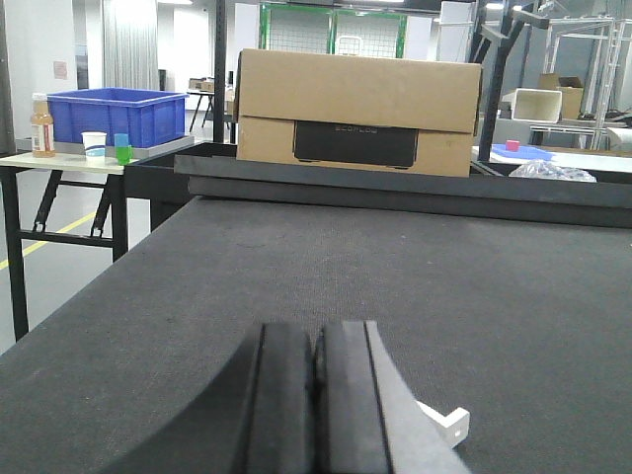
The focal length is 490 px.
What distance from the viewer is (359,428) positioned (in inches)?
3.09

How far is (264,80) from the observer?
0.940 meters

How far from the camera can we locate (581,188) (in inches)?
36.65

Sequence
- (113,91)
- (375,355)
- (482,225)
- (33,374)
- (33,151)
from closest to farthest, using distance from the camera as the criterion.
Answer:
(375,355), (33,374), (482,225), (33,151), (113,91)

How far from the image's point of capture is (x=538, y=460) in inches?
13.13

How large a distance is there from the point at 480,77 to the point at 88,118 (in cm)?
116.6

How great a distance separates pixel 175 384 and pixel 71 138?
1364mm

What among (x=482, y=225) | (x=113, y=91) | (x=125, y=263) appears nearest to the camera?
(x=125, y=263)

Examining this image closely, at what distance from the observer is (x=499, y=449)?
0.341m

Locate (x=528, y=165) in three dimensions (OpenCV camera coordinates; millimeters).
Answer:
(788, -176, 1715)

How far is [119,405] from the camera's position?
14.37 inches

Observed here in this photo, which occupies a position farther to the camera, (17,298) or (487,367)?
(17,298)

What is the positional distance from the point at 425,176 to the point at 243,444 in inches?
35.72

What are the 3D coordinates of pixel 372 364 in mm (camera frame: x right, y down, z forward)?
(13, 29, 95)

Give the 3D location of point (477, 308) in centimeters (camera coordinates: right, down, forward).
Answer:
(19.9, 10.7, 55.9)

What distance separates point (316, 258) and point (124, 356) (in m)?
0.315

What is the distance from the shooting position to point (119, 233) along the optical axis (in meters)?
1.436

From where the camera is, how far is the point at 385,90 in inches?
36.82

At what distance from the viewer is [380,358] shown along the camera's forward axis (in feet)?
0.320

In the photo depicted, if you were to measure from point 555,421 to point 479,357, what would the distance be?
0.090 m

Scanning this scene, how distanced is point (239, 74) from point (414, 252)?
522 mm

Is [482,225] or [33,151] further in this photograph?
[33,151]

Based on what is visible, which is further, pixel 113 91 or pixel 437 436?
pixel 113 91
